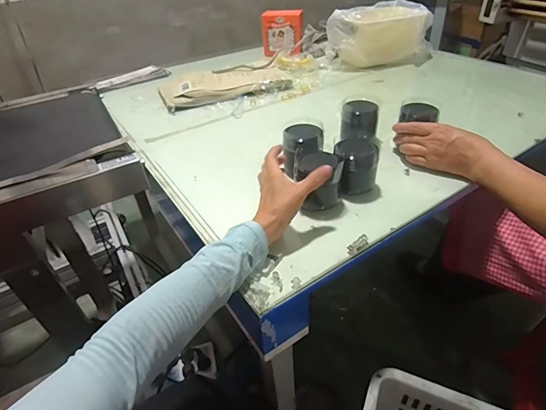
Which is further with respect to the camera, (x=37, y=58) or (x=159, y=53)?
(x=159, y=53)

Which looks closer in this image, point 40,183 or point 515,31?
point 40,183

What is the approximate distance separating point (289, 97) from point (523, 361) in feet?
2.83

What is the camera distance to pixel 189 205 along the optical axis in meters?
0.55

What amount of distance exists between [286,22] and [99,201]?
84.2 centimetres

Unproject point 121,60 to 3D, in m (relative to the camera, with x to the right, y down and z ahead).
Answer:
(-0.591, -0.565, 1.362)

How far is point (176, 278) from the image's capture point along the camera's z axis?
0.36 metres

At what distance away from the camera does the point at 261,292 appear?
0.40 metres

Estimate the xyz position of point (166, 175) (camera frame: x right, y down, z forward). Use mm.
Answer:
(-185, -51, 605)

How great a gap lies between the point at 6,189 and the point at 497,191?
0.65 metres

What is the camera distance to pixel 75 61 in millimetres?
1293

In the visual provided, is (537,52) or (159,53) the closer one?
(537,52)

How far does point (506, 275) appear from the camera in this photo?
0.62 meters

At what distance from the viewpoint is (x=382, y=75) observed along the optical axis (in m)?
0.93

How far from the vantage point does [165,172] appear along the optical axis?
615 millimetres

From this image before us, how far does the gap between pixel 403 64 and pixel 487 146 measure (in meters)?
0.57

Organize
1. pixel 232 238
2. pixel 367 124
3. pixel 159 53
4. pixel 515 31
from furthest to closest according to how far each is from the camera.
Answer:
pixel 159 53, pixel 515 31, pixel 367 124, pixel 232 238

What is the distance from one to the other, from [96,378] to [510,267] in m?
0.65

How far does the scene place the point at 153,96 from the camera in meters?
0.87

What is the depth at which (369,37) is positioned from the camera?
2.962 feet

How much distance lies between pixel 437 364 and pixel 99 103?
102.3cm

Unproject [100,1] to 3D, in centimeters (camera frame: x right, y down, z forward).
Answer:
(-60.3, -71.2, 121.8)

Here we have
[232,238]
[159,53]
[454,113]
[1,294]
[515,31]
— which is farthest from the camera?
[159,53]
